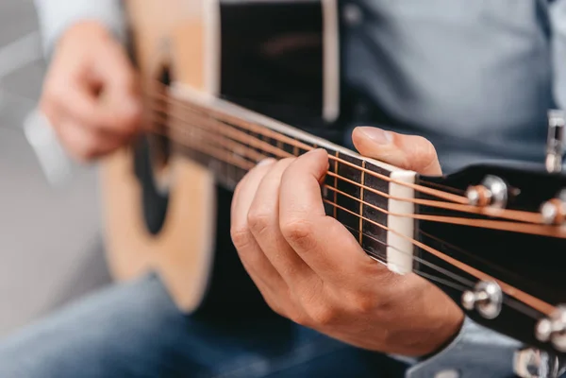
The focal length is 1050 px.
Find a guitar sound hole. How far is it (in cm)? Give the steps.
Pixel: (155, 161)
Opposite edges: (151, 232), (164, 68)
Apparent span = √((164 - 151)² + (232 - 68)²) = 165 px
Physical span ≈ 10.5 cm
Distance = focal length · physical span / apparent span = 1050 · 10.5 / 165 = 66.8 cm
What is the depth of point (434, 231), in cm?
33.8
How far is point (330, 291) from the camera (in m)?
0.383
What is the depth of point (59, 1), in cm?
73.0
